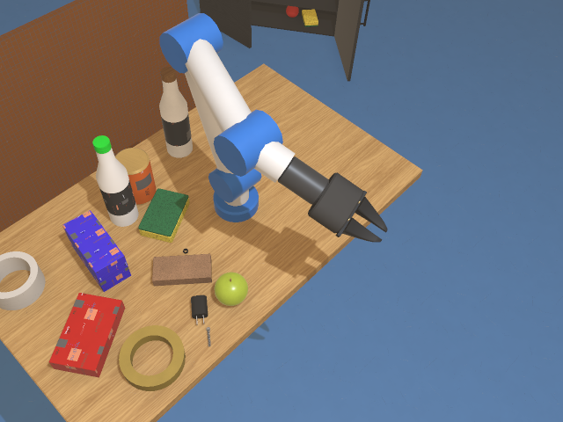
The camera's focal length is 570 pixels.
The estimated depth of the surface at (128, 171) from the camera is 1162 mm.
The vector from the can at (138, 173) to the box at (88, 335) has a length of 335 mm.
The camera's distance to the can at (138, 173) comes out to 1169 mm.
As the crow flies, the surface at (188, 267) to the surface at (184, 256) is 29 mm.
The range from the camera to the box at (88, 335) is 1032 mm.
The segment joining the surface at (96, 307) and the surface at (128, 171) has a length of 279 mm.
